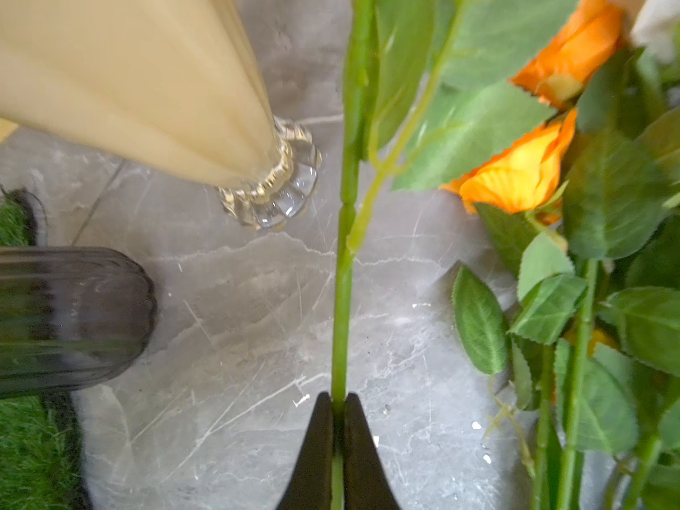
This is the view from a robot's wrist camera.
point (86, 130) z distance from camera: 3.7 inches.
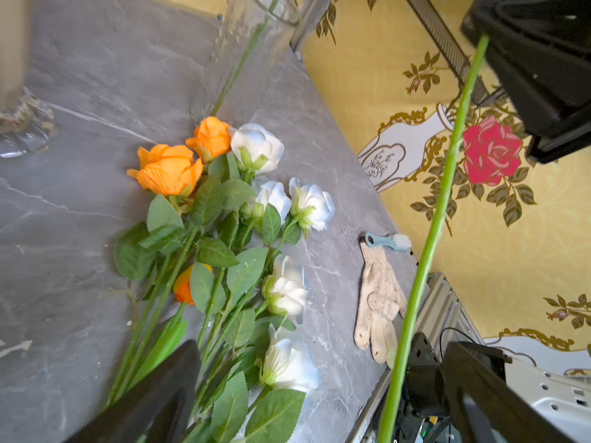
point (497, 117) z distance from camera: 18.0 inches.
